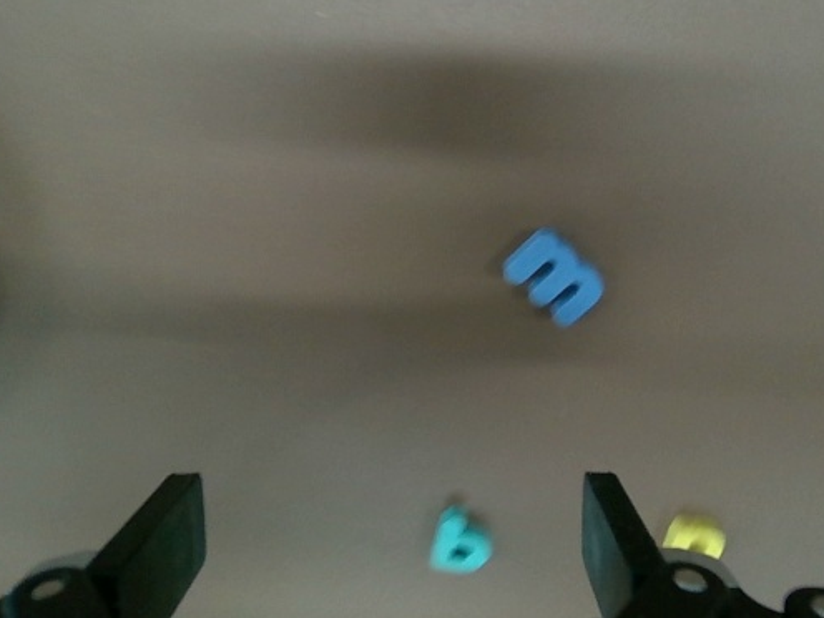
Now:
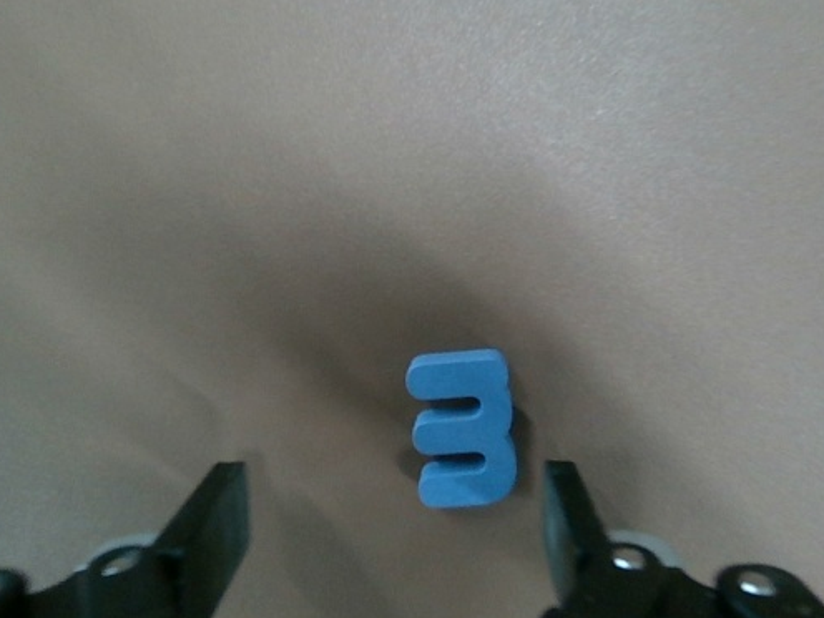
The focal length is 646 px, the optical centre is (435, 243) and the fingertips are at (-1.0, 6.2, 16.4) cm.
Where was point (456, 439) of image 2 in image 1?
[557, 284]
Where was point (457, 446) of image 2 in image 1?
[558, 288]
